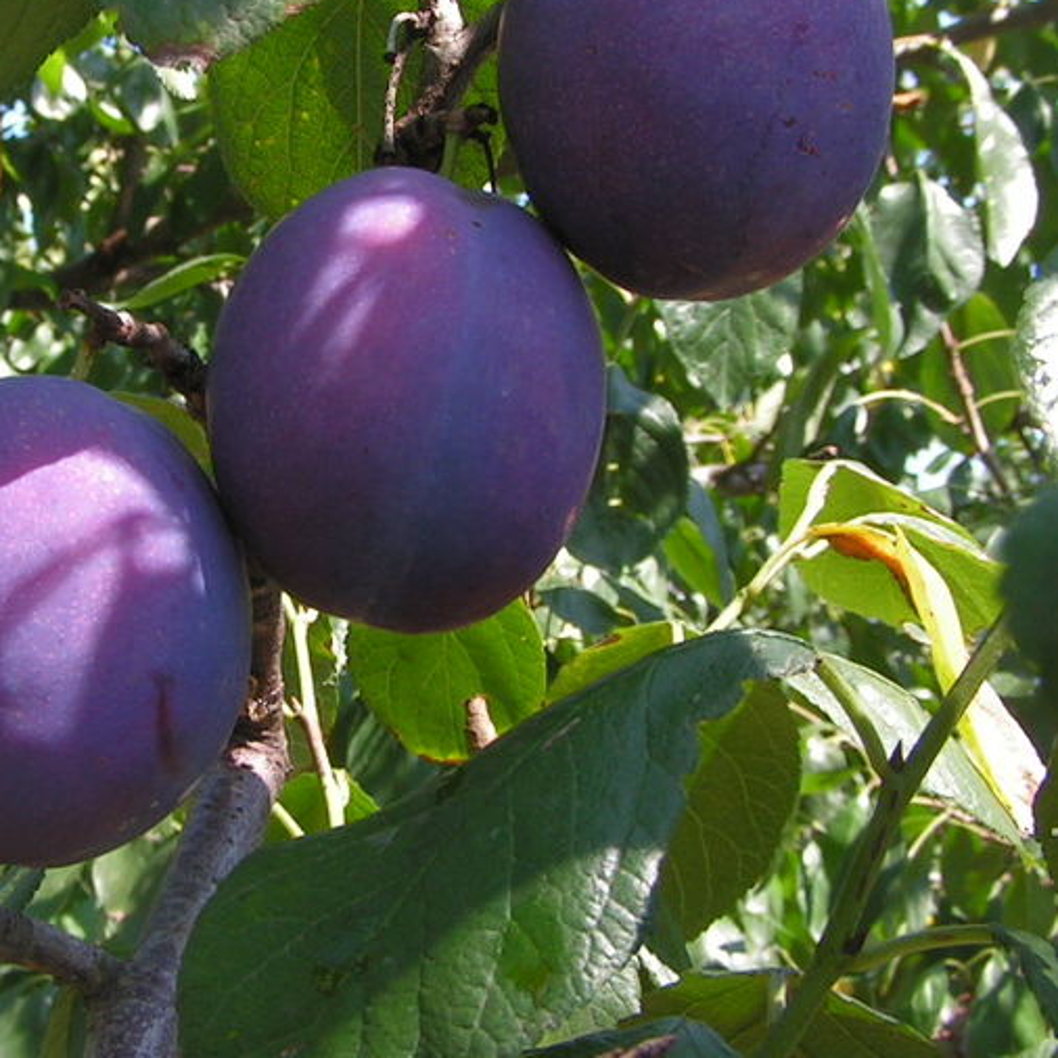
Q1. how far away is the fruit on branch located at [38, 622] from the fruit cluster located at [366, 375]
A1. 4.0 centimeters

